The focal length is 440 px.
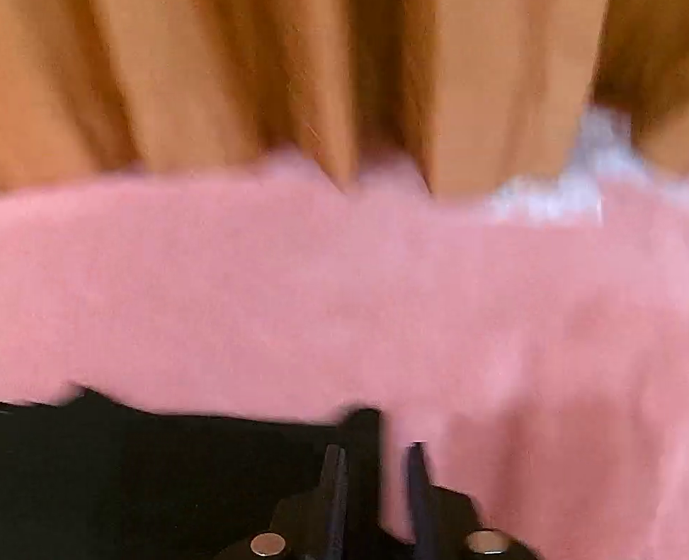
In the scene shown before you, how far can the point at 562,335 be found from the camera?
0.248 m

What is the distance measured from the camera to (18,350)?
260 millimetres

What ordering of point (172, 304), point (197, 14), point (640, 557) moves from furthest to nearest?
point (172, 304) → point (197, 14) → point (640, 557)

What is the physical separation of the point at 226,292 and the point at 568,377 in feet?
0.731

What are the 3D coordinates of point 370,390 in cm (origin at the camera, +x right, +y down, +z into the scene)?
(1.5, 6.2, 24.3)

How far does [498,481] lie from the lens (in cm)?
20.0

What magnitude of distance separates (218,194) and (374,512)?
0.818 ft

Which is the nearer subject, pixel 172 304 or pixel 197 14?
pixel 197 14

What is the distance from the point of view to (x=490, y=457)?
0.210 metres

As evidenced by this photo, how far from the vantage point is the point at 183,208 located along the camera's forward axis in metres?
0.330

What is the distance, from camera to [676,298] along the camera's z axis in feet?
0.847

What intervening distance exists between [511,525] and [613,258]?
21.0 cm

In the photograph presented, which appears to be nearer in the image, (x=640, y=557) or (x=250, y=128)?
(x=640, y=557)

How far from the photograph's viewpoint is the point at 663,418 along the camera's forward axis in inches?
7.90

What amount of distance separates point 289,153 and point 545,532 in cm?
30.1

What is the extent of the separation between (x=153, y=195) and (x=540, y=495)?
0.350 meters

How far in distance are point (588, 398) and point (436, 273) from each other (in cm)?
12.5

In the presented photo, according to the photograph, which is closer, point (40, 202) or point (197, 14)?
point (197, 14)

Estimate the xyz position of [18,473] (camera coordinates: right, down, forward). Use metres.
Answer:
(-0.202, 0.106, 0.194)

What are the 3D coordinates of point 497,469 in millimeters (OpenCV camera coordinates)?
(80, 97, 205)

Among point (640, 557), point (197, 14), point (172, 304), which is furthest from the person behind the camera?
point (172, 304)

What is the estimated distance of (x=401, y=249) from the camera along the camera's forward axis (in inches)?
11.78

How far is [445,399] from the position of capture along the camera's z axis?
236mm
